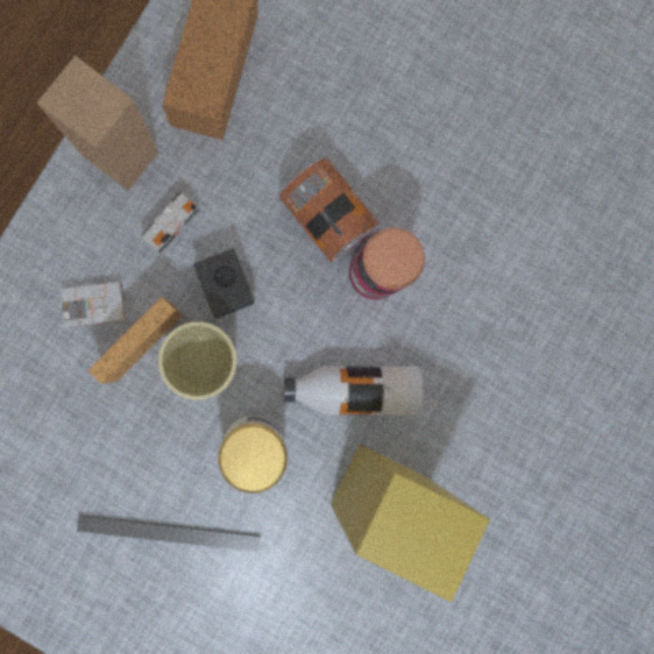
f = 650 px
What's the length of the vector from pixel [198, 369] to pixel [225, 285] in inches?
approx. 4.3 inches

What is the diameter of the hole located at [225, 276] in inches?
approx. 1.0 inches

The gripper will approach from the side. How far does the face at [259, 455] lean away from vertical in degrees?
approx. 90°

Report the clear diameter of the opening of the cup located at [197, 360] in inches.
approx. 3.0 inches

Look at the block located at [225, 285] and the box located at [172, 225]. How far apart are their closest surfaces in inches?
approx. 1.7 inches

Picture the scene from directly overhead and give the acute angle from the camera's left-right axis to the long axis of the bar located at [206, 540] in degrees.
approx. 6°

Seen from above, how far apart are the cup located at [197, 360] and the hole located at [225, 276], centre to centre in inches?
approx. 4.0 inches

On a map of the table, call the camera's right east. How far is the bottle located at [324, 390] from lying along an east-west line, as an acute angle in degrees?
approx. 0°

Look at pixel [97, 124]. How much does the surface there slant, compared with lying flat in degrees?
approx. 0°

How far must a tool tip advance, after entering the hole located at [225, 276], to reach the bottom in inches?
approx. 0.5 inches

